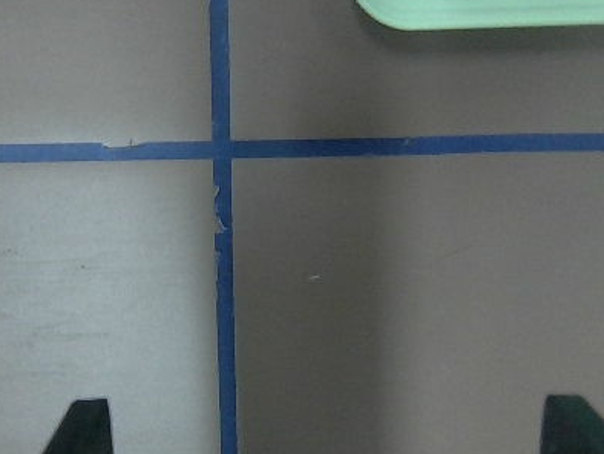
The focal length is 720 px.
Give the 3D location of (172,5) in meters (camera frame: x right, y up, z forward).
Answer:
(-0.067, 0.115, 0.372)

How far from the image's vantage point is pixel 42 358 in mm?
407

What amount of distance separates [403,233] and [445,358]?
8.1cm

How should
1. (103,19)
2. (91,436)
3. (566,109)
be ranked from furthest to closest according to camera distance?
(566,109)
(103,19)
(91,436)

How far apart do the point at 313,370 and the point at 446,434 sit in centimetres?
9.4

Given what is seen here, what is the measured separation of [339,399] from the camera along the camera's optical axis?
428mm

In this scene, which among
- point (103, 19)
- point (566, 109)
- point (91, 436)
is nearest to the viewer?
point (91, 436)

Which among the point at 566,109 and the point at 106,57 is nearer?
the point at 106,57

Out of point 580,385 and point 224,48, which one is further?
point 580,385

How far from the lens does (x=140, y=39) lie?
375mm

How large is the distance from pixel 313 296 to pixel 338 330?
0.026m

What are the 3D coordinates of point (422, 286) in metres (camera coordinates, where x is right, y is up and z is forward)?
(0.069, -0.034, 0.417)

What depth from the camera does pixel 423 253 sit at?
16.26 inches

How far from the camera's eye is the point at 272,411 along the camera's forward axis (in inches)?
16.79

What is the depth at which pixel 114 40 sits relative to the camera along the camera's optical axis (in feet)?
1.225

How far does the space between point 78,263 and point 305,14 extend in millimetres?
184

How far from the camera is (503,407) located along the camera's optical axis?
0.438 meters

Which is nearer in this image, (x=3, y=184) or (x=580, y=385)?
(x=3, y=184)

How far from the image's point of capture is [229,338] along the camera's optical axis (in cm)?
41.4

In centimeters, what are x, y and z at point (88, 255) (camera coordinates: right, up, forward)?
(-12.0, -1.6, 39.7)

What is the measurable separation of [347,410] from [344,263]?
92mm

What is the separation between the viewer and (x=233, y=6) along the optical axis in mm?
375

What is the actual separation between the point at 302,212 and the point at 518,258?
0.128 metres
